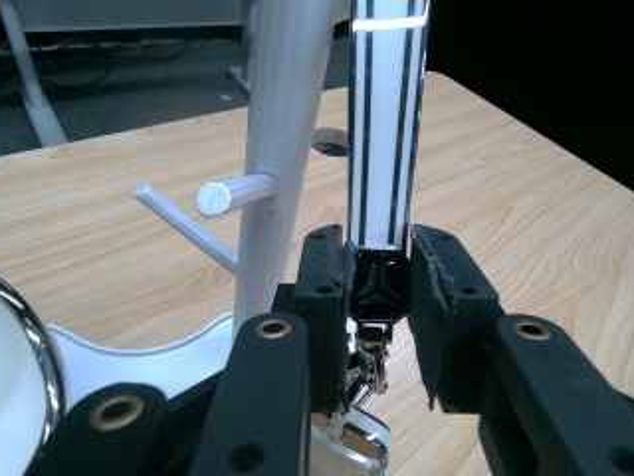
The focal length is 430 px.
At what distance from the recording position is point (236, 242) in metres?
0.303

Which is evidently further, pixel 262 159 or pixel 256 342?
pixel 262 159

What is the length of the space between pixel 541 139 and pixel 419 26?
1.574 feet

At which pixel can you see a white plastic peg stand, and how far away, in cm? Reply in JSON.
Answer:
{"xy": [276, 149], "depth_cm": 12.7}

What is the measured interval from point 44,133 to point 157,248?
122.2 cm

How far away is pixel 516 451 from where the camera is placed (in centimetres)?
6.3

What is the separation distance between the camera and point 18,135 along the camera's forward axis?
129.5 centimetres

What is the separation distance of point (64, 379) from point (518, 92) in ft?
2.580

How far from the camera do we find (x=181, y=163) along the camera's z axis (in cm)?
35.2

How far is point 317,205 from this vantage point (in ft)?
1.124

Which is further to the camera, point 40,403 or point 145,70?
point 145,70

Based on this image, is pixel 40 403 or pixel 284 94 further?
pixel 40 403

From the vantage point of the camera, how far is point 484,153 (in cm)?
44.5

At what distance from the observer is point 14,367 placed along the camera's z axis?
0.175 m

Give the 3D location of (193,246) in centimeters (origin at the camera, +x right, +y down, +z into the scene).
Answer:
(-8.3, 0.6, 29.4)

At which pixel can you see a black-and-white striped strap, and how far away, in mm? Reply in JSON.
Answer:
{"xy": [389, 119], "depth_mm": 89}

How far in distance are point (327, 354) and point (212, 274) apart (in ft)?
0.694

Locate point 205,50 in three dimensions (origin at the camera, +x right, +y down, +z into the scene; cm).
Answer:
(-48.9, -82.0, 190.0)

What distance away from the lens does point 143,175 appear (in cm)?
33.5
